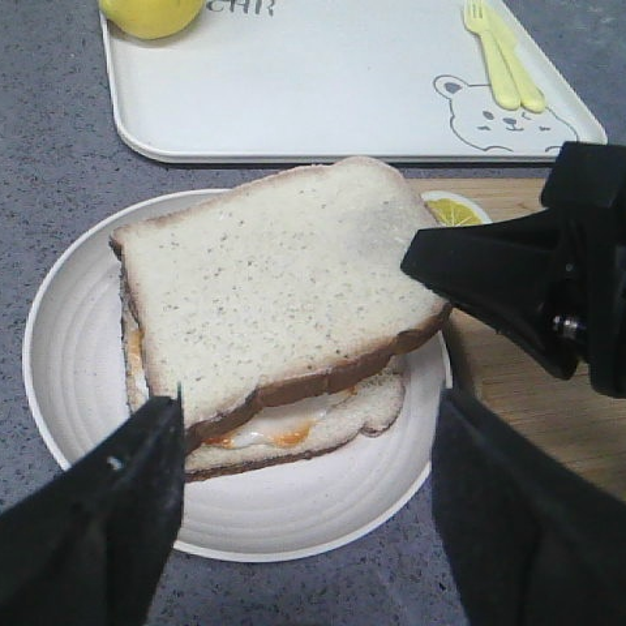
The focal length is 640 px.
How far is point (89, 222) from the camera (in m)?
0.35
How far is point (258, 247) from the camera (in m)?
0.28
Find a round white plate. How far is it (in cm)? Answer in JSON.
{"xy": [298, 509], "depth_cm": 27.7}
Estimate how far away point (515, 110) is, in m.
0.52
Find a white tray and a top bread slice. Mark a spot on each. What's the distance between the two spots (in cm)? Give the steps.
White tray: pixel (295, 81), depth ≈ 47.9 cm
Top bread slice: pixel (269, 296), depth ≈ 26.7 cm
Difference across the image ≈ 15.7 cm
Depth difference = 47.9 - 26.7 = 21.2 cm
Total distance = √(difference across the image² + depth difference²) = √(15.7² + 21.2²) = 26.4 cm
